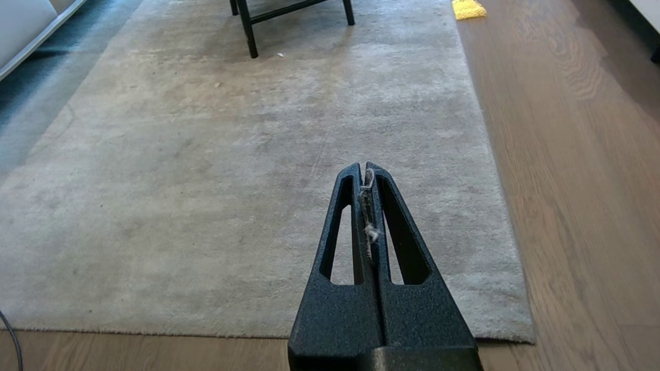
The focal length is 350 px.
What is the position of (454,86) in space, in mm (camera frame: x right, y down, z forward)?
(388, -308, 1098)

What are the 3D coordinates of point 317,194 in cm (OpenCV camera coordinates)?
(-3.4, 2.5, 91.2)

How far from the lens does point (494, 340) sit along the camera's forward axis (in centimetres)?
65.2

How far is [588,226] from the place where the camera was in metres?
0.76

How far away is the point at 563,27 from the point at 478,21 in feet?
0.92

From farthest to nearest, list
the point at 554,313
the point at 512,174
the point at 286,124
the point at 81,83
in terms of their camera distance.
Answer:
the point at 81,83
the point at 286,124
the point at 512,174
the point at 554,313

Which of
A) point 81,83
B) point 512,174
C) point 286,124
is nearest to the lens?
point 512,174

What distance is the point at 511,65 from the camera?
113.1cm

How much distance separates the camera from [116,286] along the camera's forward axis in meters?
0.83

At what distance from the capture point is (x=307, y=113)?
1.11 meters

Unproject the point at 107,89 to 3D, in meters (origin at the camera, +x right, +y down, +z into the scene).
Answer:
(-0.851, -0.367, 1.347)

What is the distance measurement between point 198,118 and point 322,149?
0.46 m

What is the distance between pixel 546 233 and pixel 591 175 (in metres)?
0.21

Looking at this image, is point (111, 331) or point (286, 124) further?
point (286, 124)

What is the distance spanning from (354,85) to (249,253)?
65.0cm

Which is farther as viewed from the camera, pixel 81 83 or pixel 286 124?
pixel 81 83

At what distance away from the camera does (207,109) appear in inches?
46.79

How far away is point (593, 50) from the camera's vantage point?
1.13 metres

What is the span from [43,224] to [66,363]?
0.43 meters

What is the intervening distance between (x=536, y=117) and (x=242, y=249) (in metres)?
0.87

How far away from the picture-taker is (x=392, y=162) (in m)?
0.93

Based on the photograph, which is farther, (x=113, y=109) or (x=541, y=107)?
(x=113, y=109)

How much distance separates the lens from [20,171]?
1124mm
